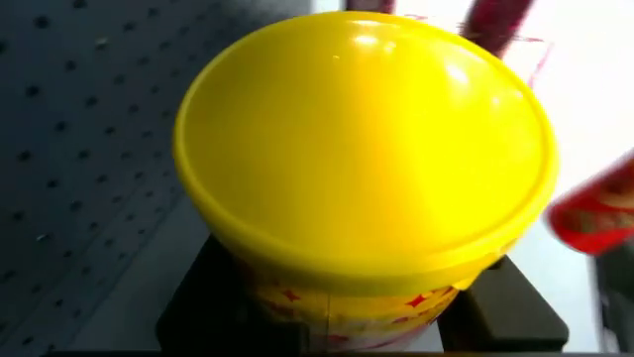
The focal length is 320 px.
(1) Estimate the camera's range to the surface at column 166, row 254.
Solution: Approx. 28.8 centimeters
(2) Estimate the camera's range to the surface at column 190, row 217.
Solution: Approx. 31.4 centimeters
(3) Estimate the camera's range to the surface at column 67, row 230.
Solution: Approx. 21.9 centimeters
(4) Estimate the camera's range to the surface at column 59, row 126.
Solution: Approx. 20.0 centimeters
